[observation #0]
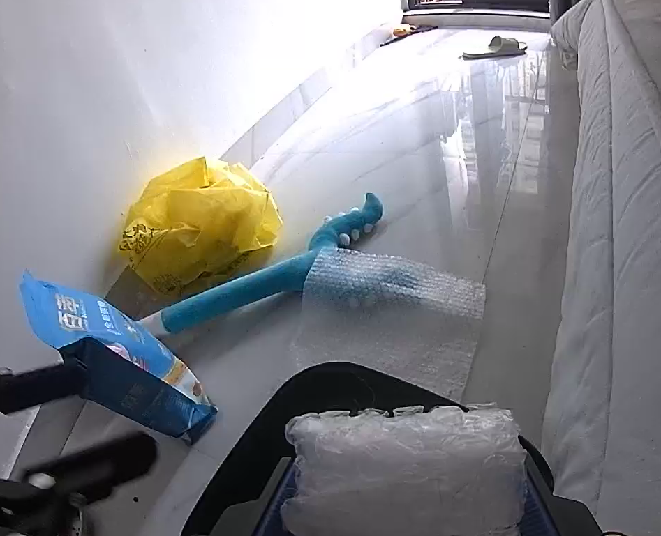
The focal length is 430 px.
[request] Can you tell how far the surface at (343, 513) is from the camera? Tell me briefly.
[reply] Its depth is about 92 millimetres.
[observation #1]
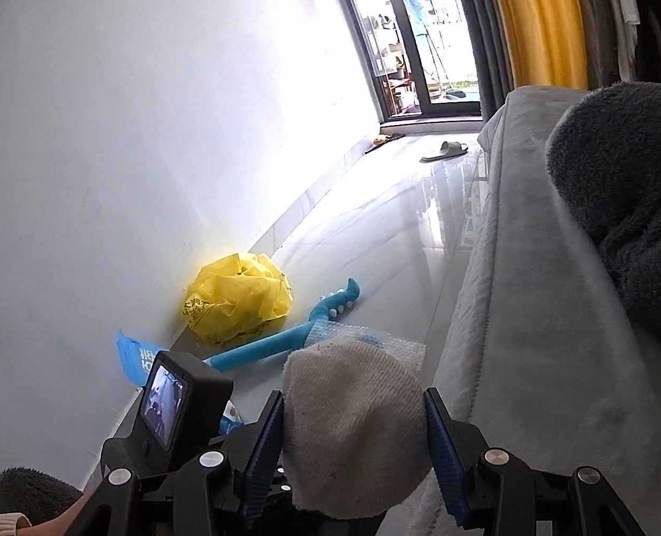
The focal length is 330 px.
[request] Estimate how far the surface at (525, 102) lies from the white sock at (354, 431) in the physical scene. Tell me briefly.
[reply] Roughly 872 millimetres.
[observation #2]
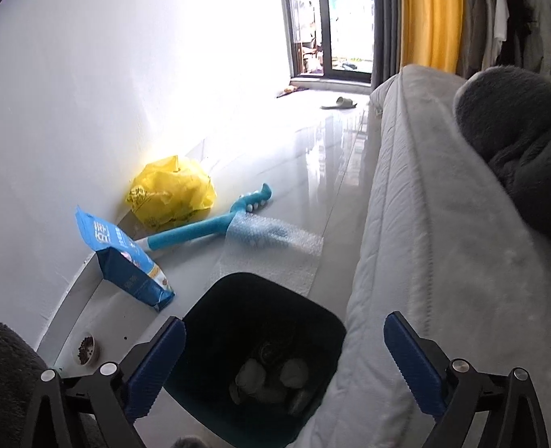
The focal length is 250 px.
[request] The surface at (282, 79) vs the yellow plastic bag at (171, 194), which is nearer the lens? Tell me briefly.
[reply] The yellow plastic bag at (171, 194) is nearer the lens.
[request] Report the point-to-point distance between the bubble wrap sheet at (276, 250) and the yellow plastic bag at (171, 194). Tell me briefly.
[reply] About 422 millimetres apart.
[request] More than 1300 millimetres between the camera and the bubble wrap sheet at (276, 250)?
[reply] No
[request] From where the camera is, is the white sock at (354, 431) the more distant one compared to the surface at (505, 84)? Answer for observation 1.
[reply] No
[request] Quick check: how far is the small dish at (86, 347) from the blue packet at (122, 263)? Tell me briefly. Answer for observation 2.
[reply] That's roughly 402 millimetres.
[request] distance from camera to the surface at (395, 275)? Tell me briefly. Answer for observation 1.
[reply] It's roughly 975 millimetres from the lens.
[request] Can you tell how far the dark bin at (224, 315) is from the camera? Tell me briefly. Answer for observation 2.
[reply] 391 millimetres.
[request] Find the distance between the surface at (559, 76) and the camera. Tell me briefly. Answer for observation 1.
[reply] Close to 1144 millimetres.
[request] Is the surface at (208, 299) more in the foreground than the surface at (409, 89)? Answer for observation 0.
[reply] Yes
